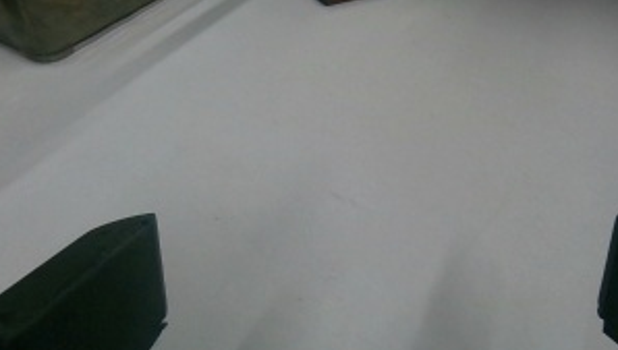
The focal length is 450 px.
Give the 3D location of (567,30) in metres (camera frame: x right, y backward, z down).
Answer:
(0.156, -0.265, -0.088)

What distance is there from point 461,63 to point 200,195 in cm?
15.0

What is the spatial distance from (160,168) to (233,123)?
0.114 feet

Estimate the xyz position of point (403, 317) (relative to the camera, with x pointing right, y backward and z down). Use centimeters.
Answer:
(2.9, -13.5, 4.4)

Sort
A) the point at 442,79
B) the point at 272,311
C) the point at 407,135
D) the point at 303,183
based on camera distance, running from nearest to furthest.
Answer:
the point at 272,311 → the point at 303,183 → the point at 407,135 → the point at 442,79

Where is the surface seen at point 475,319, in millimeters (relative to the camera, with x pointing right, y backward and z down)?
(53, -137, 46)

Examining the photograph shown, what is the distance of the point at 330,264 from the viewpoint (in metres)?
0.145

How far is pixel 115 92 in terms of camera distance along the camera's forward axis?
18.8 centimetres

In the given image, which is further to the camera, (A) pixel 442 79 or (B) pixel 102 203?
(A) pixel 442 79

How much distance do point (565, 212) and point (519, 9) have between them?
0.529 ft

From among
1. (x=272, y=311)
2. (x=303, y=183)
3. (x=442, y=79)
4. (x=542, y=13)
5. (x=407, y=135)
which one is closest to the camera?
(x=272, y=311)

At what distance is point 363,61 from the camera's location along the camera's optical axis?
0.220 m

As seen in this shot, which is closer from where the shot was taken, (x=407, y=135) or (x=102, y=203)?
(x=102, y=203)

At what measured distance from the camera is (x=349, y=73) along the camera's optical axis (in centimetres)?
21.2

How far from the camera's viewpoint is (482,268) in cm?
14.9

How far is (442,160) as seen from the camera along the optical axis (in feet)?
0.595

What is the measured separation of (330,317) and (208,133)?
0.285 ft

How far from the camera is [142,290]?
0.076m

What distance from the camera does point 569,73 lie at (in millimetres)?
234

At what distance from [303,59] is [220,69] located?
39mm

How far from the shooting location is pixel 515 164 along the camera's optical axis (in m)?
0.184

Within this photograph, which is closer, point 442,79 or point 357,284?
point 357,284

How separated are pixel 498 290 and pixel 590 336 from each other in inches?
1.24
